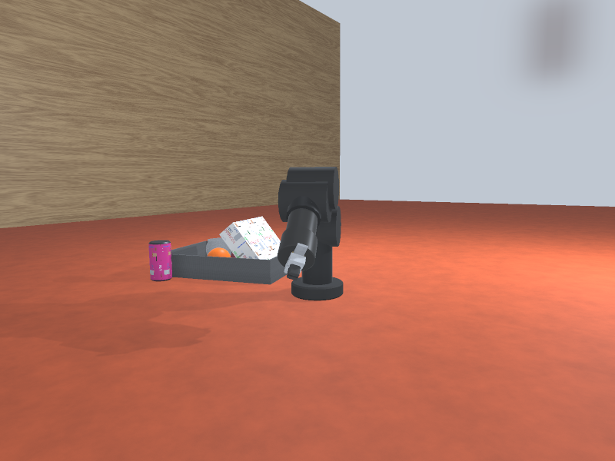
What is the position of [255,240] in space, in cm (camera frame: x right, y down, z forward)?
(-16.7, 3.3, 137.3)

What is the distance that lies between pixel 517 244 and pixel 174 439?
1.880m

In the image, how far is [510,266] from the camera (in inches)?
59.31

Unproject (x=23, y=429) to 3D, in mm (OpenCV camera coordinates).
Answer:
(-362, 255, 544)

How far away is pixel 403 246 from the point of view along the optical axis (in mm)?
1977

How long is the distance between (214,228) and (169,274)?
140.6 centimetres

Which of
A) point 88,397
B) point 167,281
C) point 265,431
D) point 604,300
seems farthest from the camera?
point 167,281

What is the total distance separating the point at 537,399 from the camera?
1.996 feet

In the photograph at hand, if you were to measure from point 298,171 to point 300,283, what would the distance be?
0.303 m

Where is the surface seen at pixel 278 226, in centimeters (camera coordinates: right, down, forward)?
(-19.2, -2.8, 283.8)

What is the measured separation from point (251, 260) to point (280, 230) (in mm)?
1340

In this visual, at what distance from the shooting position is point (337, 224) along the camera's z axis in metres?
1.109

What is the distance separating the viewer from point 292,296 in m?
1.152

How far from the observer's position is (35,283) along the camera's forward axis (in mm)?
1318

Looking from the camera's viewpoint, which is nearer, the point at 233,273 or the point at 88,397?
the point at 88,397

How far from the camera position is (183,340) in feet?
2.756

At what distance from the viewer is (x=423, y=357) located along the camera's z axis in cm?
75.4

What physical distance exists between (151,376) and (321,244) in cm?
55.5

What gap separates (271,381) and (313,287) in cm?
45.0

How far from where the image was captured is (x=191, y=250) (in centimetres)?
157.1

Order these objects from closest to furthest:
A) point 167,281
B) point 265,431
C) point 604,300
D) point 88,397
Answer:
point 265,431, point 88,397, point 604,300, point 167,281

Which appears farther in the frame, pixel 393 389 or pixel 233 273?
pixel 233 273

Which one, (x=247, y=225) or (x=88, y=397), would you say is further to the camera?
(x=247, y=225)
